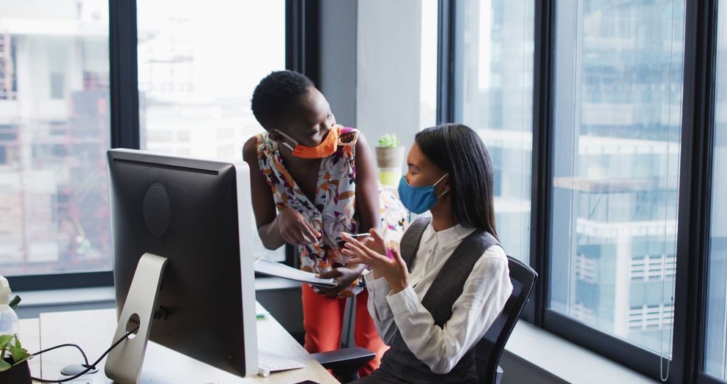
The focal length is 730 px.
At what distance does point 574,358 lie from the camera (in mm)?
2430

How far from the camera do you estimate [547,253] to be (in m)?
2.81

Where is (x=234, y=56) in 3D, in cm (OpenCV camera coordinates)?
(-70, -73, 396)

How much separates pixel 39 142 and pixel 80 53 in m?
0.49

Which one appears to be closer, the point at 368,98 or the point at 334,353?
the point at 334,353

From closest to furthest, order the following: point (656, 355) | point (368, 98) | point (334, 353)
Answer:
point (334, 353) → point (656, 355) → point (368, 98)

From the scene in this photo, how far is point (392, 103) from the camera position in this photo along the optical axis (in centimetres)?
365

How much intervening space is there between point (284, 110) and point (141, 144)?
76.3 inches

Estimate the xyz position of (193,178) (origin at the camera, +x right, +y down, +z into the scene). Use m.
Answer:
(-0.32, -0.03, 1.38)

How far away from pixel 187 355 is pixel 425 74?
2.46 meters

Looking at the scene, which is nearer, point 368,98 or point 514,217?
point 514,217

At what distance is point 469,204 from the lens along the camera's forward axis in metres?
1.84

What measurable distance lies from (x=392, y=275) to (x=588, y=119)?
4.12 ft

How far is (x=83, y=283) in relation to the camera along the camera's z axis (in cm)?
373

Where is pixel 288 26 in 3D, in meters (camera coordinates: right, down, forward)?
(-0.41, -0.91, 4.03)

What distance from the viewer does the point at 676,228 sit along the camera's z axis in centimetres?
216

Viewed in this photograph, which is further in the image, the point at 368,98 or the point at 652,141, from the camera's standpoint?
the point at 368,98

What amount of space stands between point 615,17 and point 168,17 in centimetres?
234

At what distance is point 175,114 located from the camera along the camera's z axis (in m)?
3.88

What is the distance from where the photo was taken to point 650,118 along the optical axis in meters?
2.32

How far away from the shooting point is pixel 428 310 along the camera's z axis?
1.81 meters

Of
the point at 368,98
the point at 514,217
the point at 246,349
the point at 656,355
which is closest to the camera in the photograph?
the point at 246,349

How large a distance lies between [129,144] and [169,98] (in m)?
0.33
